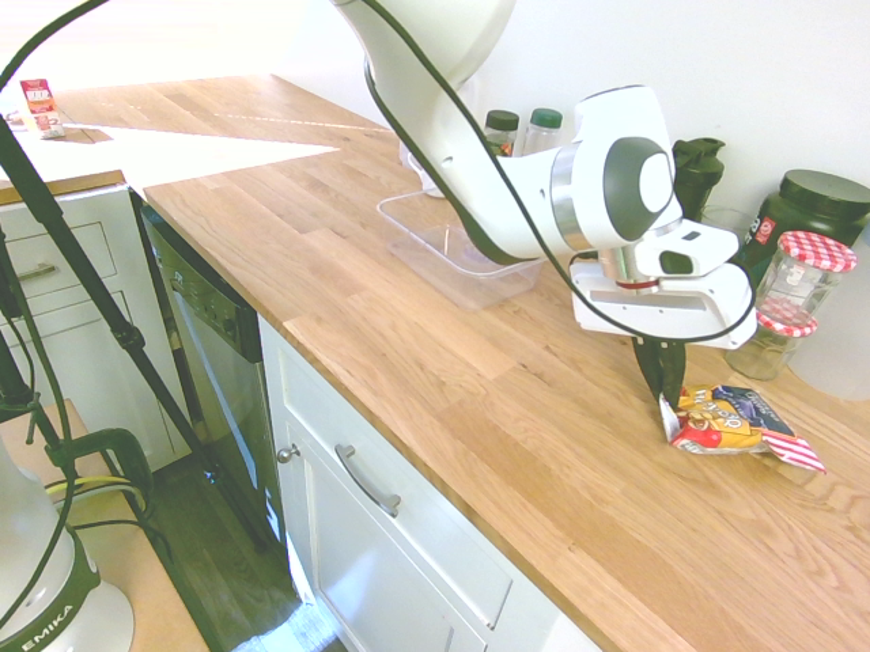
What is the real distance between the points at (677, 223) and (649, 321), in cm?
10.7
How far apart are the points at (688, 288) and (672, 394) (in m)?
0.142
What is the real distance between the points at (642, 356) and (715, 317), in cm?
11.5
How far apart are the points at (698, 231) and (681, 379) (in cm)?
16.8
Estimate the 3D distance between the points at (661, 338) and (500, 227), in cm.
22.5
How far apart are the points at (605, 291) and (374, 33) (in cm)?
38.8
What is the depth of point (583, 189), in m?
0.419
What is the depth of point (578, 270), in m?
0.612
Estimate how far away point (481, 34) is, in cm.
29.8
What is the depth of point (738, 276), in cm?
48.2
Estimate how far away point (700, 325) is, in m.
0.509
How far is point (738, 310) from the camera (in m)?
0.477
